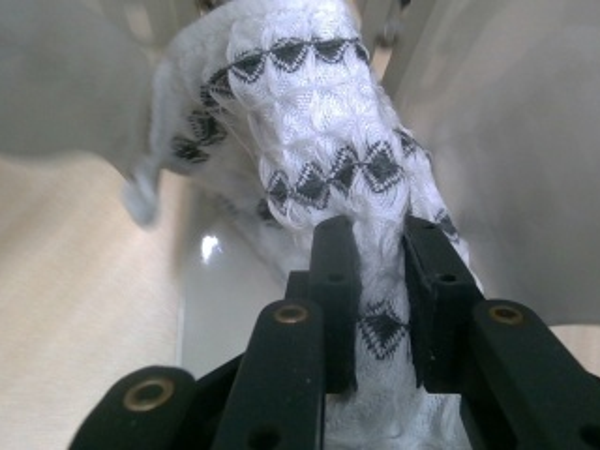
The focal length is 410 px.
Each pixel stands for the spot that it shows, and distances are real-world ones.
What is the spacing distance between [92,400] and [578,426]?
0.431 ft

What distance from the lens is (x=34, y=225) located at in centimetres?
15.1

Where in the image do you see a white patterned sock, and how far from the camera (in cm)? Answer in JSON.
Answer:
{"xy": [329, 141], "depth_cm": 10.4}

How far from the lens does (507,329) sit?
6.5cm

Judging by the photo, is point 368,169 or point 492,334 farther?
point 368,169

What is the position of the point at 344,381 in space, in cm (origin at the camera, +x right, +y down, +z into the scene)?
(0.8, 3.0, 7.7)

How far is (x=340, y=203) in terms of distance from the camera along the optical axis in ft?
0.336

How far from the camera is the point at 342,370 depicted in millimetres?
76

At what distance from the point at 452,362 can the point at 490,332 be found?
1.6cm

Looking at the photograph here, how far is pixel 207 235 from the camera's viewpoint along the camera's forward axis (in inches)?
6.25

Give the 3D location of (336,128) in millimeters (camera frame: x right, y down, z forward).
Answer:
(9, -25, 104)

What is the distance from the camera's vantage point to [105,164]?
16.5 centimetres

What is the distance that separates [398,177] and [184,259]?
88 mm

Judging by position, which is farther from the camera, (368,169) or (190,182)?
(190,182)

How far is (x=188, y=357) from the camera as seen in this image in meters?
0.139

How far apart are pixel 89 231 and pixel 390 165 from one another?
11.3 centimetres

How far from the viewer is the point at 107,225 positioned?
0.155m

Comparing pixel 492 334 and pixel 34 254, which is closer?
pixel 492 334
